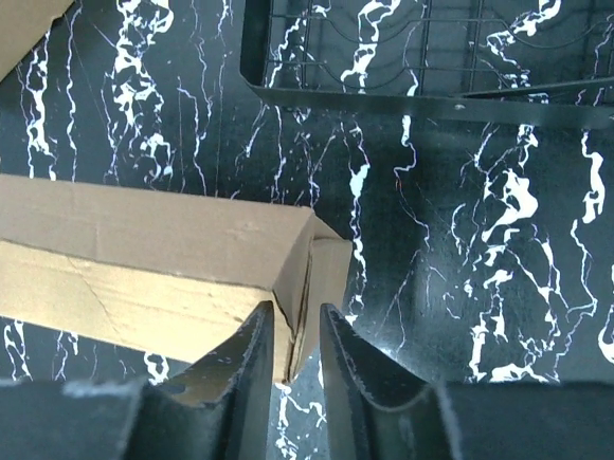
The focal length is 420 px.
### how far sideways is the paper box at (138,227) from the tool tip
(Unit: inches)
left 2.7 in

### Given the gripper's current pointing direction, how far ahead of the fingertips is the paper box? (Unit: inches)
1.8 in

